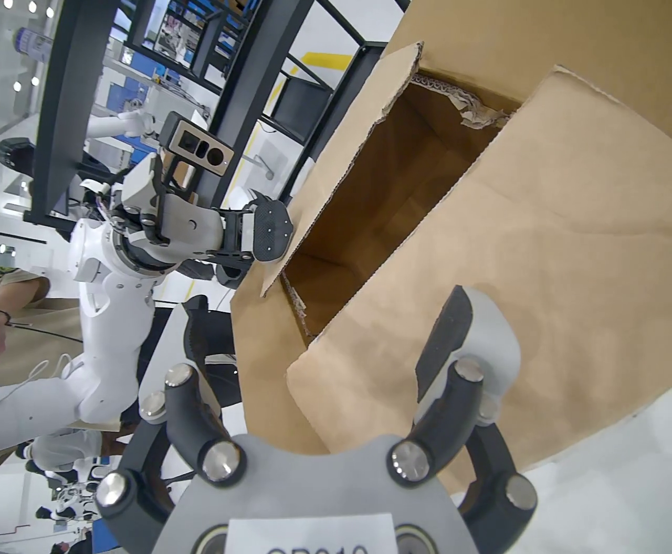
Query: What depth does the camera see the point at <466, 421> at? Use cm.
Result: 6.2
Query: how far away is the point at <103, 44> from the camera in this shot
Use cm.
Result: 50.2
Query: What's the range from the camera to the point at <492, 14>? Use cm.
Result: 15.1
Query: Between the point at <96, 350> and the point at <227, 404>, which is at greater depth?
Result: point at <227, 404>
Query: Ranking the point at <280, 216> and the point at <301, 494> by distance from the camera, which comes out farther?
Result: point at <280, 216>
Query: how far apart the point at <492, 14> and the point at <280, 216>
Use cm.
Result: 21.7
